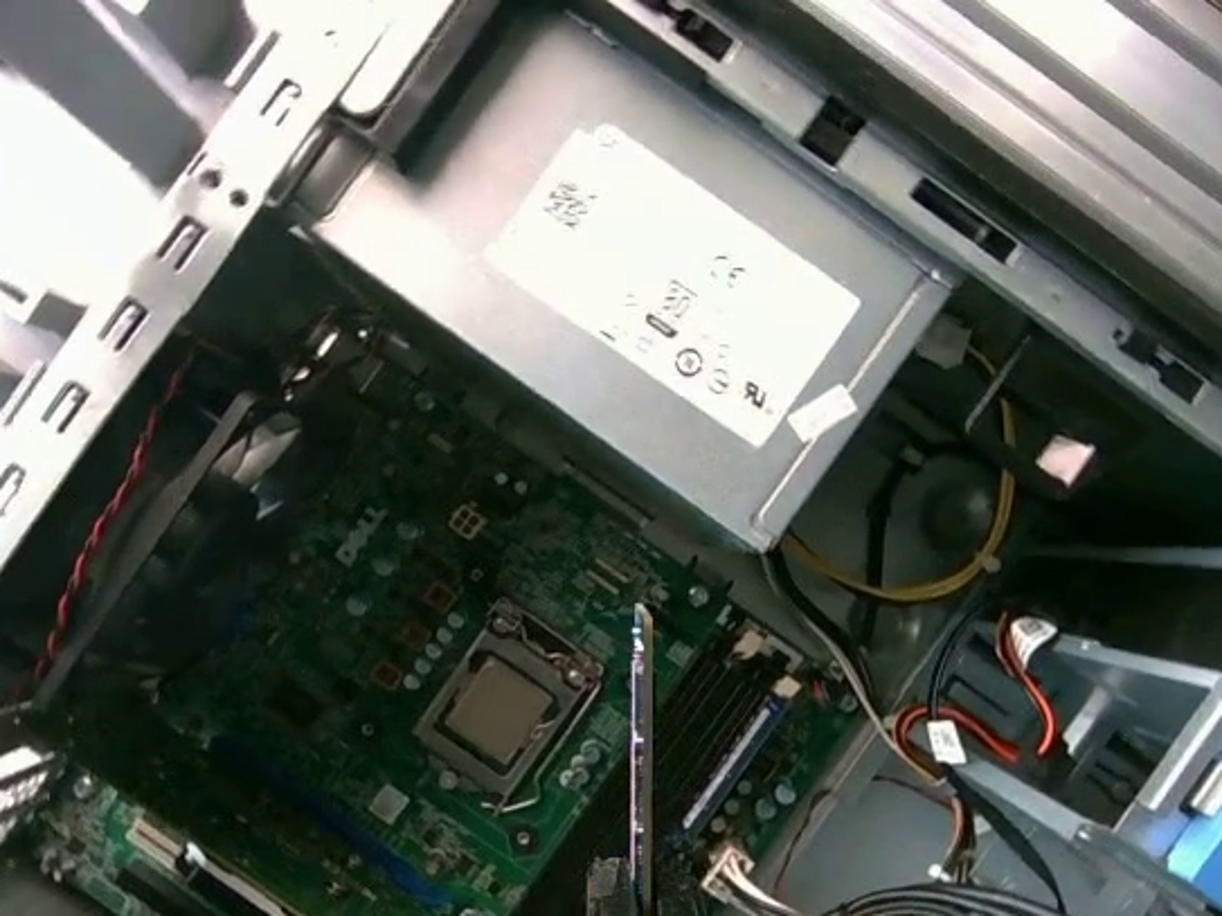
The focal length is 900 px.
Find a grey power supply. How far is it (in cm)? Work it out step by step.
Position in the image: (613, 316)
Edges: (442, 125), (852, 427)
Apparent size = sqrt((852 - 442)**2 + (427 - 125)**2) = 509 px
Actual size ~ 11.9 cm
Depth = focal length * actual size / apparent size = 900 * 11.9 / 509 = 21.0 cm
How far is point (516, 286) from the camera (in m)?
0.209
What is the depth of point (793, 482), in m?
0.209
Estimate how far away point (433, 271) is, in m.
0.208
